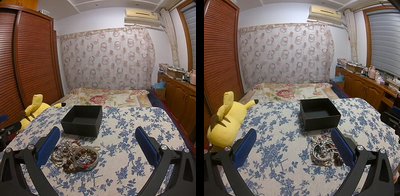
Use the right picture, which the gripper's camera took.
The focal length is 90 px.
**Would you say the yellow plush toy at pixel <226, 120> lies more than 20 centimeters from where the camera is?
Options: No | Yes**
Yes

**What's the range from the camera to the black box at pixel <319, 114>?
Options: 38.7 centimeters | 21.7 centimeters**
38.7 centimeters

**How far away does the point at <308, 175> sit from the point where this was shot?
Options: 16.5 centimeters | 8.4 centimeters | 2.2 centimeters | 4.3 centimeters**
16.5 centimeters

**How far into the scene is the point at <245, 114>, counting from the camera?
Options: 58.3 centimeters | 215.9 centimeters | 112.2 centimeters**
58.3 centimeters

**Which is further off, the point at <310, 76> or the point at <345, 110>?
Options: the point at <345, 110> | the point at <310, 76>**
the point at <310, 76>

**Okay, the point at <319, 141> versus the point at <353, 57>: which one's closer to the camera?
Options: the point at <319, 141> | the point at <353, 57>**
the point at <319, 141>

